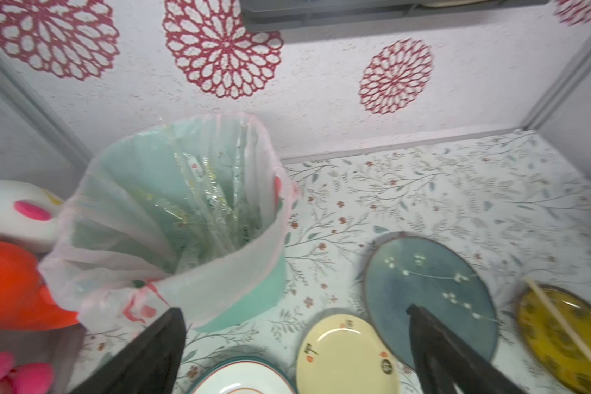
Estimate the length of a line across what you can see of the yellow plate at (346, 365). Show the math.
True size ≈ 14.5 cm
Edges: (298, 356), (392, 356)
Size in pixels = 392 - 298 = 94 px
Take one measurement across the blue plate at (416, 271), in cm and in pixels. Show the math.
True size ≈ 21.5 cm
Edges: (366, 305), (488, 291)
Size in pixels = √((488 - 366)² + (305 - 291)²) = 123 px
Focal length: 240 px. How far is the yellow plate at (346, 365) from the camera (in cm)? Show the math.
Depth = focal length × true size / size in pixels = 240 × 14.5 / 94 = 37.0 cm
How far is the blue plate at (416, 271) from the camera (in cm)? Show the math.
Depth = focal length × true size / size in pixels = 240 × 21.5 / 123 = 42.0 cm
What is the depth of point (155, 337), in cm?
7.7
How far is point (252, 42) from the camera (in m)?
0.429
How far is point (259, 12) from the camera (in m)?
0.303
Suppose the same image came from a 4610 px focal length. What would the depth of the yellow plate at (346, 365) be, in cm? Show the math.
Depth = focal length × true size / size in pixels = 4610 × 14.5 / 94 = 711.1 cm
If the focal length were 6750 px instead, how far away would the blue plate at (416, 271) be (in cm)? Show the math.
Depth = focal length × true size / size in pixels = 6750 × 21.5 / 123 = 1179.9 cm
